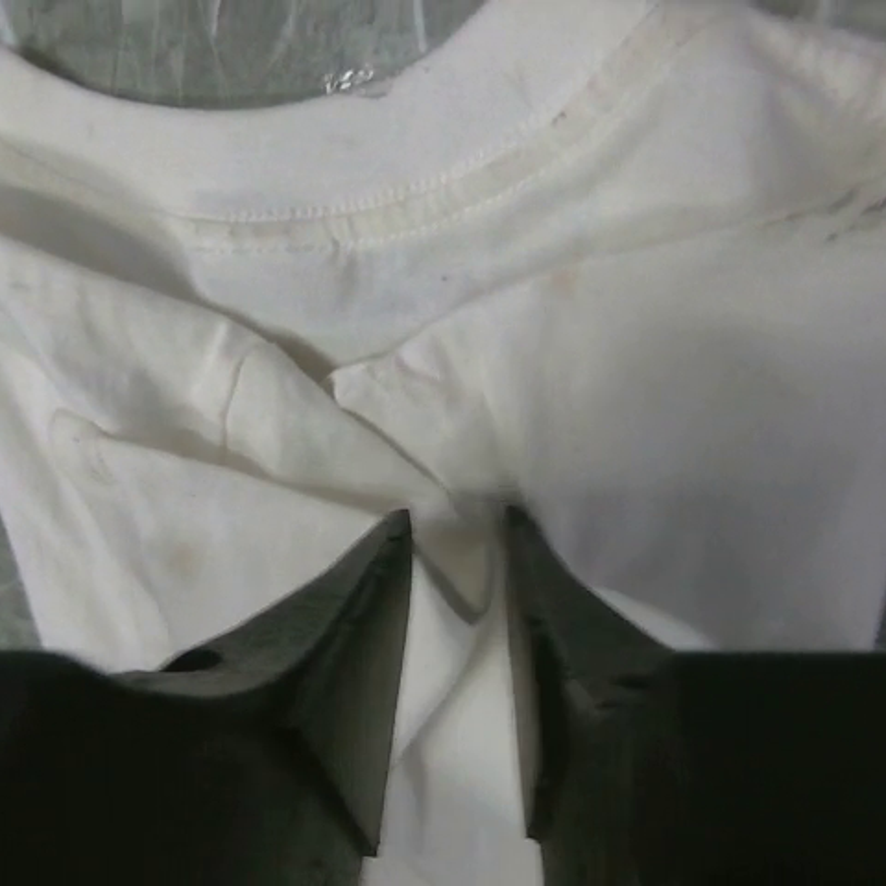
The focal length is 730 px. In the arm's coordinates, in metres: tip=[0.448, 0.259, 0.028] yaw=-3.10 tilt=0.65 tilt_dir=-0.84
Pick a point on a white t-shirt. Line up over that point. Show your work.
White t-shirt: at (613, 275)
Where the gripper would land: (466, 520)
Gap right in the image ~ 0.027 m
Gap up in the image ~ 0.052 m
Image right, in the arm's axes = (cos(yaw), sin(yaw)) = (cos(-3.10), sin(-3.10)) = (-0.999, -0.042)
Image up, in the arm's axes = (-sin(yaw), cos(yaw)) = (0.042, -0.999)
Move = gap right * image right + gap up * image up = 0.027 * (-0.999, -0.042) + 0.052 * (0.042, -0.999) = (-0.025, -0.053) m
New position = tip + move = (0.448, 0.259) + (-0.025, -0.053) = (0.423, 0.206) m
Distance to move = sqrt((-0.025)**2 + (-0.053)**2) = 0.059 m
Already lined up (within 0.02 m)? 0.059 >= 0.02, so no
